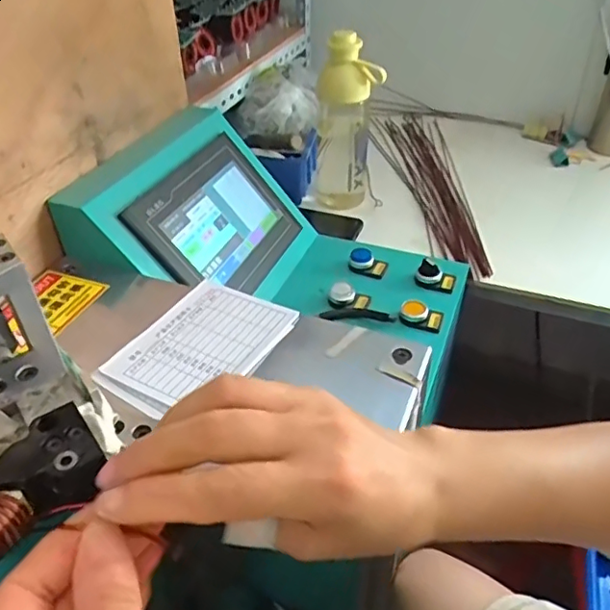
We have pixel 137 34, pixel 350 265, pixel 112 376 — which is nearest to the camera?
pixel 112 376

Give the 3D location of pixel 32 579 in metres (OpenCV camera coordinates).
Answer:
(-0.091, 0.091, 0.189)

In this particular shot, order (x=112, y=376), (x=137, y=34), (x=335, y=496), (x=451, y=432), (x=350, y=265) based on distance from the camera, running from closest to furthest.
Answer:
1. (x=335, y=496)
2. (x=451, y=432)
3. (x=112, y=376)
4. (x=137, y=34)
5. (x=350, y=265)

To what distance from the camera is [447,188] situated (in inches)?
35.46

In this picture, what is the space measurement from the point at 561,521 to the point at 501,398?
1.17 meters

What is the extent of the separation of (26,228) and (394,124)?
779 millimetres

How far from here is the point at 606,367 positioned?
4.118 ft

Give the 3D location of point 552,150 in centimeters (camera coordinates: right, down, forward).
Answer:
(43.6, -27.2, 100.0)

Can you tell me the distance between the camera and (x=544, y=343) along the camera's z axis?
1.30 meters

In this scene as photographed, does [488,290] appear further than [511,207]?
No

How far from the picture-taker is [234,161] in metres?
0.67

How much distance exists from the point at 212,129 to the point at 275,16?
491mm

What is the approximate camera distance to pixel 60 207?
1.696ft

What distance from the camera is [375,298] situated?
0.64 m

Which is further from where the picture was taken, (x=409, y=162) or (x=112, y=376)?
(x=409, y=162)

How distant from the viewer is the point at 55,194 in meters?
0.53

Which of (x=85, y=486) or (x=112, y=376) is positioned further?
(x=112, y=376)

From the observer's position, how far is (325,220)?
84.3 centimetres

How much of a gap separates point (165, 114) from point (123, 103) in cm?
7.4

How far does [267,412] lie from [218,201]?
1.439 ft

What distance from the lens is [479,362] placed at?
1.39m

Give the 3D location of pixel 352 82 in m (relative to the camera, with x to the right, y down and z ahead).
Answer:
(0.062, -0.291, 0.742)

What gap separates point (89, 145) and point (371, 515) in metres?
0.48
